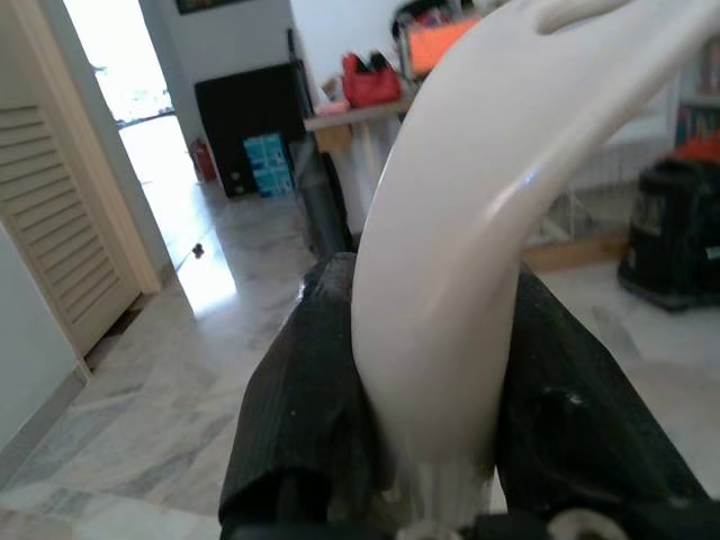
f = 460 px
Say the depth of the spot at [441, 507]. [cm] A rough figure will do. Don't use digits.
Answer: seven centimetres
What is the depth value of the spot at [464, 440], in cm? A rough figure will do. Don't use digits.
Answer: seven centimetres
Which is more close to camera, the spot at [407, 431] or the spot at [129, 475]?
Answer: the spot at [407, 431]
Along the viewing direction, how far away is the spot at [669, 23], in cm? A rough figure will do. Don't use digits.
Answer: seven centimetres
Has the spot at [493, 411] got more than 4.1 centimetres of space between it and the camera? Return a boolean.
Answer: true
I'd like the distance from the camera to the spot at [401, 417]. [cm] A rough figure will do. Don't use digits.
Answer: six centimetres
